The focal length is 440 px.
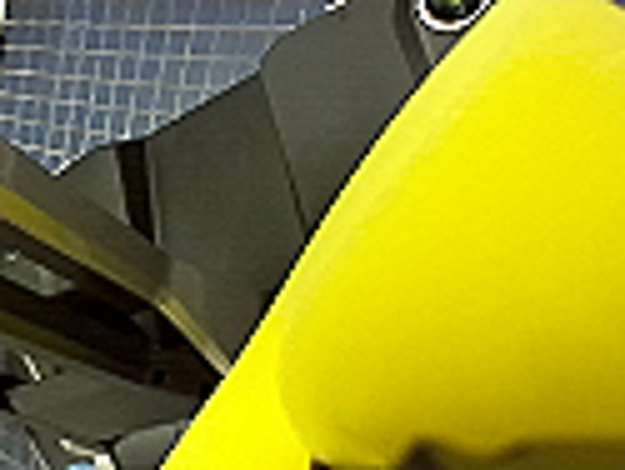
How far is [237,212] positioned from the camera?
44.9 cm

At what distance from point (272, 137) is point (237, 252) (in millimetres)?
125

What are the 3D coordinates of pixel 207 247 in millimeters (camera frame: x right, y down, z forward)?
(-111, 13, 455)

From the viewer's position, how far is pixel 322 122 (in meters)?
0.391

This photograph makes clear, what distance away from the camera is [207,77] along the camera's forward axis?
0.762 meters

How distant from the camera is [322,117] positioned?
15.42 inches

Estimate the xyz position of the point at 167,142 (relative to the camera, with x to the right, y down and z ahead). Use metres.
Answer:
(-0.175, -0.112, 0.519)

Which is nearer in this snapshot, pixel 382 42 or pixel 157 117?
pixel 382 42

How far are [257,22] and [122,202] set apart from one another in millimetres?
427

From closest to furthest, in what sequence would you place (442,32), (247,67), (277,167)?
(442,32) < (277,167) < (247,67)

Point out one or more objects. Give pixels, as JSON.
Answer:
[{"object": "sponge", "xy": [507, 252]}]

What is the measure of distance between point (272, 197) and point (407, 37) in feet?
0.611

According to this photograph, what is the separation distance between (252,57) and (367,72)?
0.411 m

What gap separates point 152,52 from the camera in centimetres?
80.5

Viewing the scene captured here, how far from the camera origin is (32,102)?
2.987 ft

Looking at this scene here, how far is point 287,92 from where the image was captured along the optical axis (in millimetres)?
411

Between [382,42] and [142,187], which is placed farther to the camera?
[142,187]

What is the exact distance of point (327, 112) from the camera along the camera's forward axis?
390 mm
